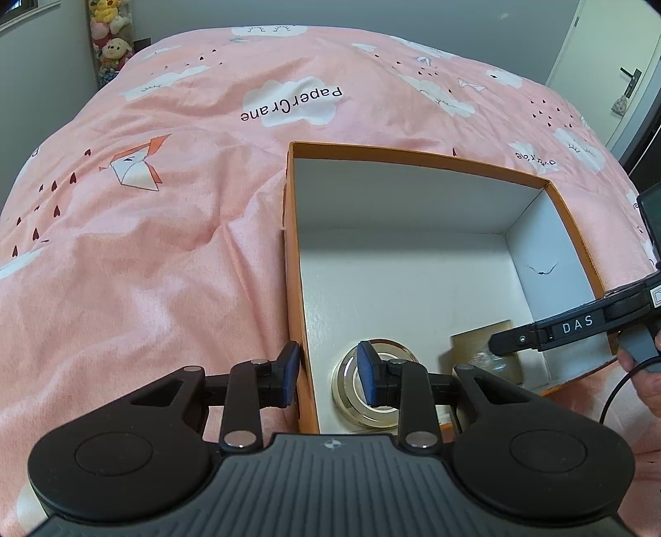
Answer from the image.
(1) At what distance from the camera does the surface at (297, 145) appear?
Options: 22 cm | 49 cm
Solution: 22 cm
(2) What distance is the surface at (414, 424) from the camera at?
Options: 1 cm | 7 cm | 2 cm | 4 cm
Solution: 7 cm
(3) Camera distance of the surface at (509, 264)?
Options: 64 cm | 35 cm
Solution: 35 cm
